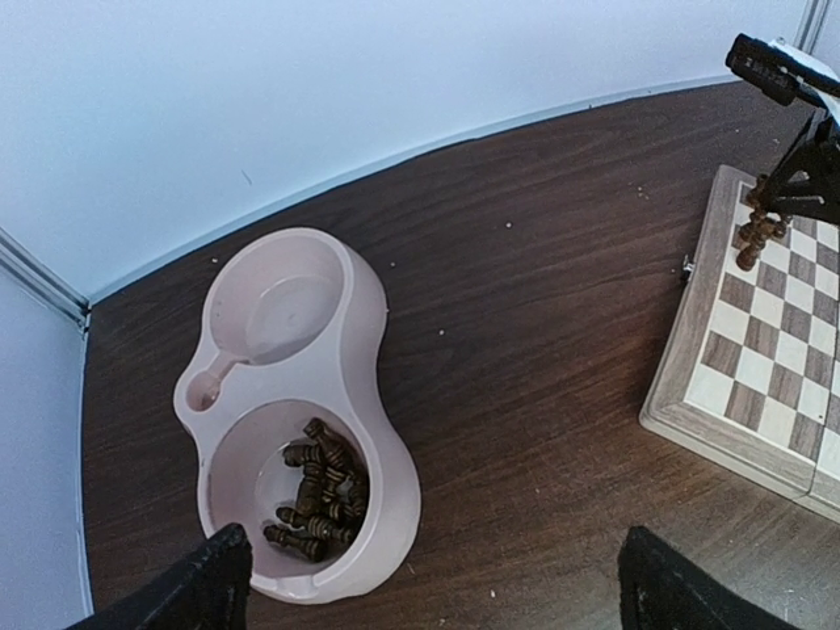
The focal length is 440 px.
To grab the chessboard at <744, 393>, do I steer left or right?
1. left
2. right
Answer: 2
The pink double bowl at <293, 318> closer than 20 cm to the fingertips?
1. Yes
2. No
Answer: 2
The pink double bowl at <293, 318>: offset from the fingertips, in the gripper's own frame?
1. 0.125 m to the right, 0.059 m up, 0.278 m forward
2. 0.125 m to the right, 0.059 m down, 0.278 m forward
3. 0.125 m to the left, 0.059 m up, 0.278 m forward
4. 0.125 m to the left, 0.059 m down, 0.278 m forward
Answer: 4
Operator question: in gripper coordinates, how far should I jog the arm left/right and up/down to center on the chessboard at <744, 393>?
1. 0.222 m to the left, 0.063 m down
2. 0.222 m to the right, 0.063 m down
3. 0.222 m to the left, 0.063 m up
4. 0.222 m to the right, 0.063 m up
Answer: 2
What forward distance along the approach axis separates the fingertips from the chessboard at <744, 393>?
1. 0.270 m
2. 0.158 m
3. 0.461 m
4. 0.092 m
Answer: 2
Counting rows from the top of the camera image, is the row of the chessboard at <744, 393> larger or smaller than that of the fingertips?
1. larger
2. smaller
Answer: 2
